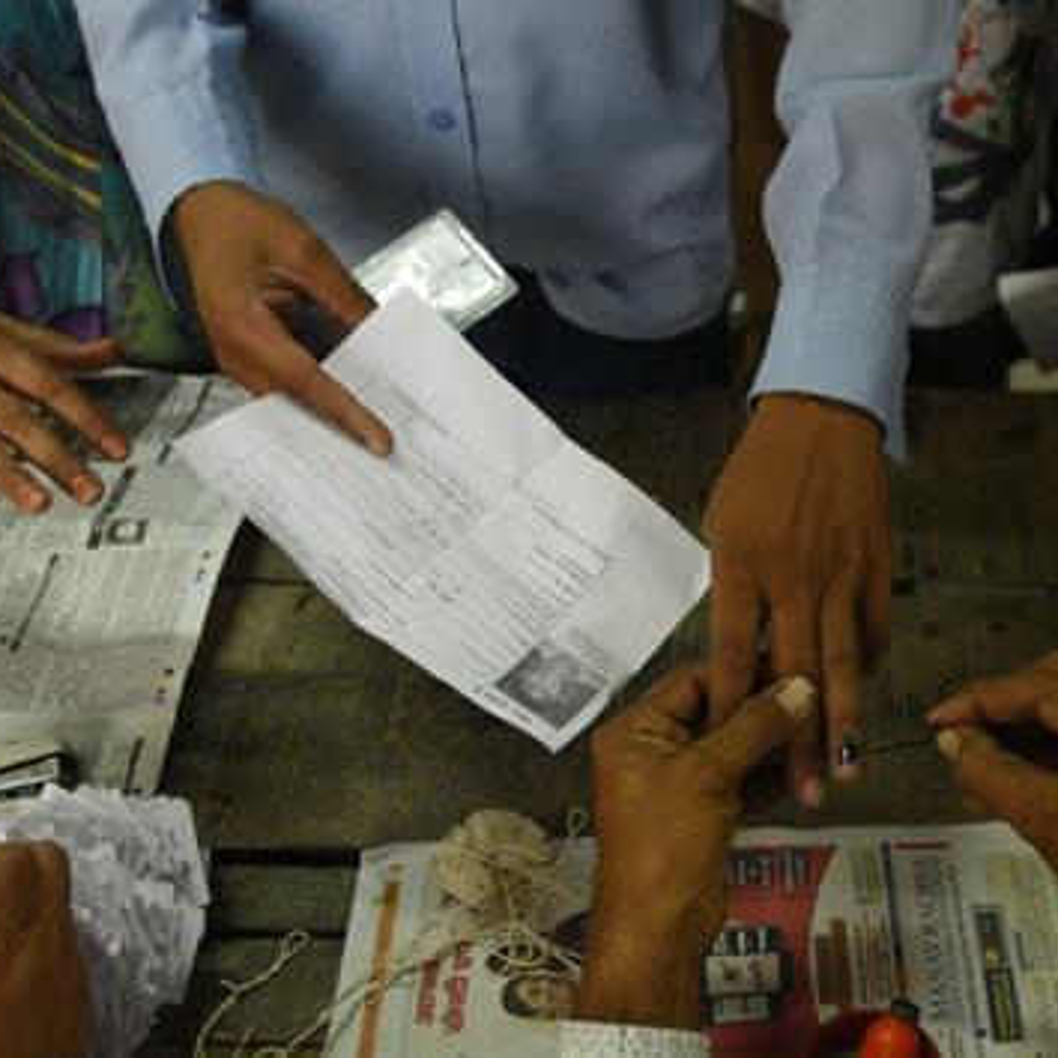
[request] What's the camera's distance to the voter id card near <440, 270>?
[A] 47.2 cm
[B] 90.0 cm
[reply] [B]
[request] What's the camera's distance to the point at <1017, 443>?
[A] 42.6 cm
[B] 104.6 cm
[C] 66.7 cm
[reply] [B]
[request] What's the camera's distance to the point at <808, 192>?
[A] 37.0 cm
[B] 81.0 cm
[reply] [B]
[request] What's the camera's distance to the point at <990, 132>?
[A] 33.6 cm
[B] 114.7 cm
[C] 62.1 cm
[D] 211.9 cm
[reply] [B]
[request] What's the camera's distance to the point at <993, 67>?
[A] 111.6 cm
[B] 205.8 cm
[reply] [A]
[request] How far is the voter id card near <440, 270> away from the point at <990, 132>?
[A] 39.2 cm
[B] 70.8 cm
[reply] [A]
